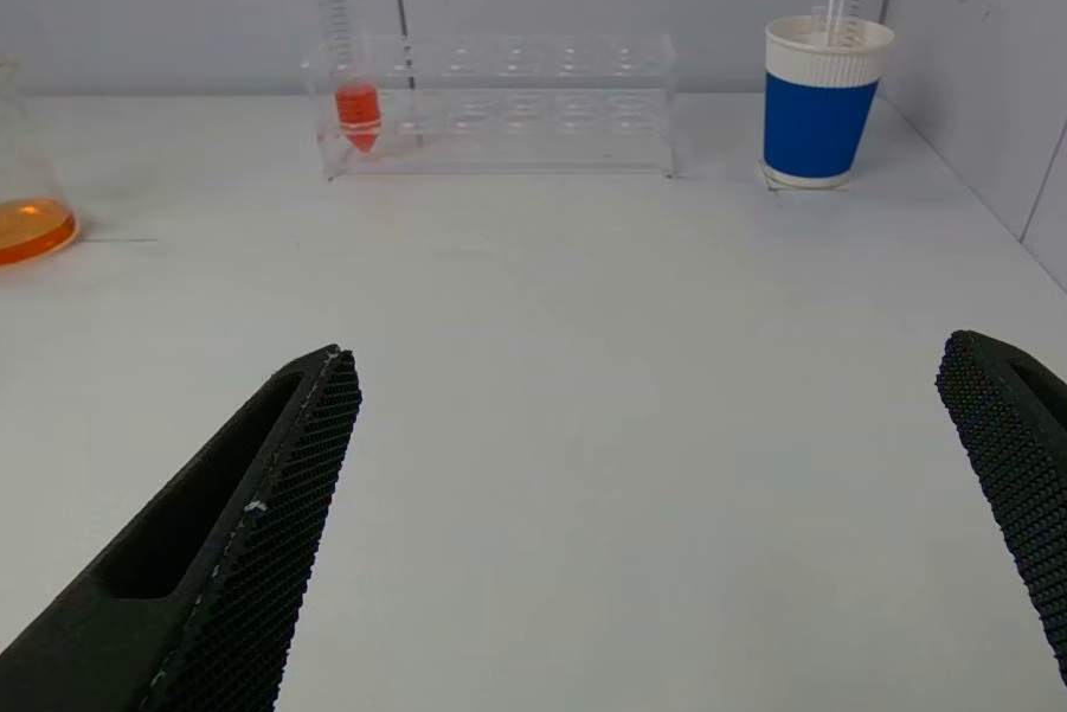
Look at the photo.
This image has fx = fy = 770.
Q: The cup at <823, 75>, length end to end?
A: 0.088 m.
Q: Edge to edge, how wide is the cup at <823, 75>?
A: 0.063 m.
Q: Estimate the camera's range to the cup at <823, 75>.
A: 0.450 m.
